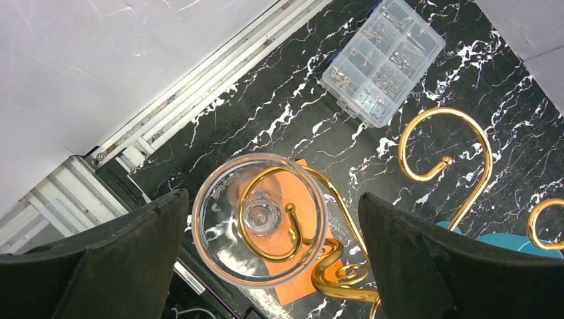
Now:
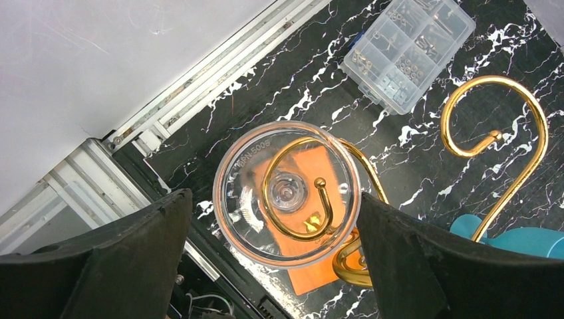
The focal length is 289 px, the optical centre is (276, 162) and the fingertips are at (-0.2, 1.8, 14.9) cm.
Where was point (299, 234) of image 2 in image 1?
[272, 256]
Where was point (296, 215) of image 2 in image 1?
[269, 238]
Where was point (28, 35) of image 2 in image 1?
[11, 64]
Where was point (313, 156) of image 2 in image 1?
[287, 179]
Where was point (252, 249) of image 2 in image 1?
[228, 271]
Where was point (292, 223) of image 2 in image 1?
[265, 246]
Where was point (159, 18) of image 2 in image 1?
[141, 41]
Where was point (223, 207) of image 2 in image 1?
[200, 231]
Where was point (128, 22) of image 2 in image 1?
[110, 46]
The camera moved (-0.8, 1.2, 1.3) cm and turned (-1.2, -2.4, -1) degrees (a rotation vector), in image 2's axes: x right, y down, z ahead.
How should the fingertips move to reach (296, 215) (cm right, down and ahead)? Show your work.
Match in image 1: (269, 238)
Lens distortion: small
Without the rotation = (269, 238) rotated by (1.2, 2.4, 1) degrees = (280, 232)
Shift in y = 232 - 215 = 17 px
Pixels from centre = 232 - 162 = 70 px
Depth = (focal length * move down - pixels from centre * move ahead) / shift = (289 * 1.2 - 70 * 1.3) / 17 = (346.8 - 91) / 17 = 255.8 / 17 = 15.0 cm
Right of the camera = (x - centre x) * depth / focal length = (296 - 276) * 15.0 / 289 = 1.0 cm
Down from the camera = (y - centre y) * depth / focal length = (215 - 162) * 15.0 / 289 = 2.8 cm
From the fingertips = (right, down, depth) - fingertips = (1.0, 2.8, 15.0) - (-0.2, 1.8, 14.9) = (1.2, 1.0, 0.1) cm
Between the fingers? yes
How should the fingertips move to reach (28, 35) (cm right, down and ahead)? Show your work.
Match in image 1: (11, 64)
Lens distortion: small
Without the rotation = (11, 64) rotated by (1.2, 2.4, 1) degrees = (32, 57)
Shift in y = 57 - 35 = 22 px
Pixels from centre = 57 - 162 = -105 px
Depth = (focal length * move down - pixels from centre * move ahead) / shift = (289 * 1.2 - (-105) * 1.3) / 22 = (346.8 - (-136.5)) / 22 = 483.3 / 22 = 22.0 cm
Right of the camera ~ -19.2 cm
Down from the camera ~ -9.8 cm
From the fingertips = (right, down, depth) - fingertips = (-19.2, -9.8, 22.0) - (-0.2, 1.8, 14.9) = (-19.0, -11.6, 7.1) cm
Between the fingers? no
